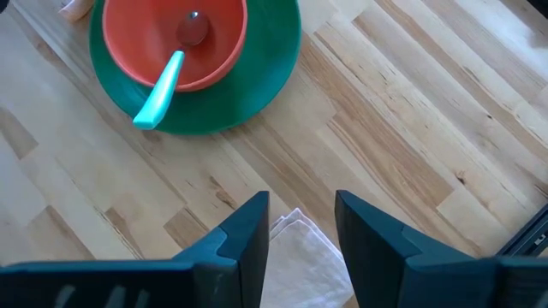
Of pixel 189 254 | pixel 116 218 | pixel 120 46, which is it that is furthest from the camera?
pixel 116 218

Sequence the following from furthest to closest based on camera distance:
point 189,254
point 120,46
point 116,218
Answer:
point 116,218, point 120,46, point 189,254

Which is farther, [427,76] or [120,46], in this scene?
[427,76]

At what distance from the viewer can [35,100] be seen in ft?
1.198

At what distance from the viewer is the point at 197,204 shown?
1.144 ft

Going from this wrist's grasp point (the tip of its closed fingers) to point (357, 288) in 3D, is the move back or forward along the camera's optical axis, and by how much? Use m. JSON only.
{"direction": "back", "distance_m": 0.026}

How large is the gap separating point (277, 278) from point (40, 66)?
1.367ft

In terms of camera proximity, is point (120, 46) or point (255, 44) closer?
point (120, 46)

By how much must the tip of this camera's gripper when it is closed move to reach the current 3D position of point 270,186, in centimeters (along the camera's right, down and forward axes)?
(-2.2, 2.0, 24.0)

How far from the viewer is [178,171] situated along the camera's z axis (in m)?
0.353

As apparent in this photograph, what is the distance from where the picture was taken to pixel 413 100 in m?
0.362

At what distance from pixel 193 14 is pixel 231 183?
0.725 ft

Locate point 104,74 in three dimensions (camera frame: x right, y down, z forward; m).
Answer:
(-0.209, -0.097, 0.330)

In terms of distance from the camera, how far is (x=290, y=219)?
1.114 feet

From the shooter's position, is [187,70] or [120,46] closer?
[120,46]

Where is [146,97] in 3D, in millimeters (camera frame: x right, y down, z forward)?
(-165, -72, 345)

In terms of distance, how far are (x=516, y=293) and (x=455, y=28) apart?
0.434 m

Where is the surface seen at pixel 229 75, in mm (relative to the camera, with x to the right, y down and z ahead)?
(-63, -101, 357)

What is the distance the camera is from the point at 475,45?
0.367m

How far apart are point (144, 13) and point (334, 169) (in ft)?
0.974

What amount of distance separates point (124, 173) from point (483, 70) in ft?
1.594

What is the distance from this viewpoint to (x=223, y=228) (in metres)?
0.073

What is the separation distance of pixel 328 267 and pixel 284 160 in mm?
139

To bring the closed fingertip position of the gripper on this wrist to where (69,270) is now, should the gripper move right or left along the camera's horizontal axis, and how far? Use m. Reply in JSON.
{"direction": "left", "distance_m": 0.037}

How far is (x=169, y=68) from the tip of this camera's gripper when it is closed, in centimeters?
23.3

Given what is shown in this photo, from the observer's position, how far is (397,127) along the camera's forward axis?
0.359 m

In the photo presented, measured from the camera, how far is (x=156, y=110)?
243mm
